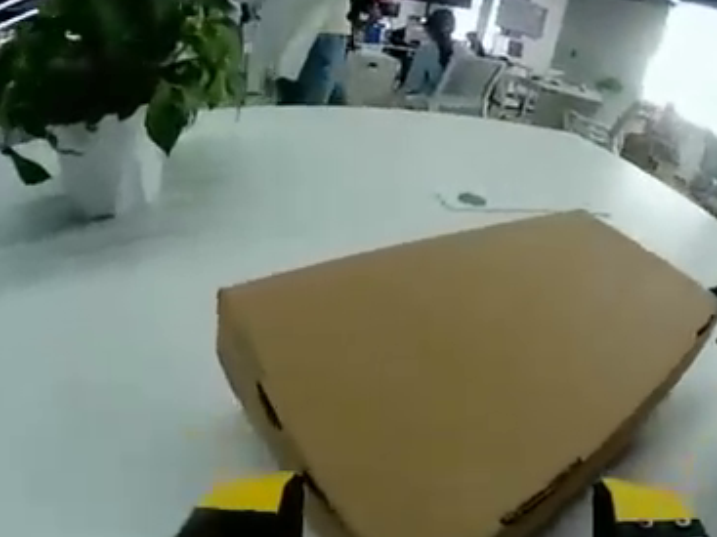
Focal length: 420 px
* **camera distance difference the surface at column 108, row 258 vs the surface at column 620, row 469:** 16.9 cm
* **camera depth of the surface at column 297, row 512:** 10.1 cm
* **the surface at column 237, row 81 camera range:** 47.4 cm
* **estimated depth of the surface at column 149, row 325:** 29.8 cm
